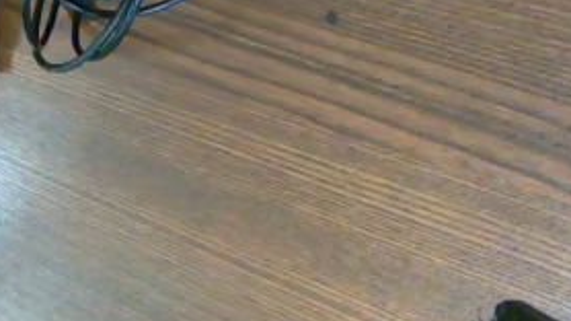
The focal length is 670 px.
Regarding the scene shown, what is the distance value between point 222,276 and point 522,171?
12.6cm

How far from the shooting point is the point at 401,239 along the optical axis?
271 millimetres

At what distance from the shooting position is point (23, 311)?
0.328m

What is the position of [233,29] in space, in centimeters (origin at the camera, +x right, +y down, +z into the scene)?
(-2.3, -5.6, 28.1)

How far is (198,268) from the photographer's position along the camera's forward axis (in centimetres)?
29.7

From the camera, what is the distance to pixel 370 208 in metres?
0.273

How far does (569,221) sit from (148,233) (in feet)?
0.549

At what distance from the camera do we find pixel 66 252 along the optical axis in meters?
0.316

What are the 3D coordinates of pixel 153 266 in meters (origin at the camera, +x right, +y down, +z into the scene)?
(-0.061, 0.048, 0.303)

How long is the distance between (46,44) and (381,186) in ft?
0.557

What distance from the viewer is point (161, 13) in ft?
0.948

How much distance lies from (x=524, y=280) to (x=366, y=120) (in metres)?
0.079

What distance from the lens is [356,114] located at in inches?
10.62

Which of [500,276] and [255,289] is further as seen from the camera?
[255,289]

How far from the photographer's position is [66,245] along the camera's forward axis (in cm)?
31.6

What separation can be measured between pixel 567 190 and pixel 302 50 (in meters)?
0.107

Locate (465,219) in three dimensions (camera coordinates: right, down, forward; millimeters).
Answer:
(65, 21, 263)

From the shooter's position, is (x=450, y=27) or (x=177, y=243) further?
(x=177, y=243)

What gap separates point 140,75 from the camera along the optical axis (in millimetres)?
295

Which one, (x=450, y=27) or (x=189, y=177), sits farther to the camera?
(x=189, y=177)

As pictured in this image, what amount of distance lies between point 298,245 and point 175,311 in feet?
0.218
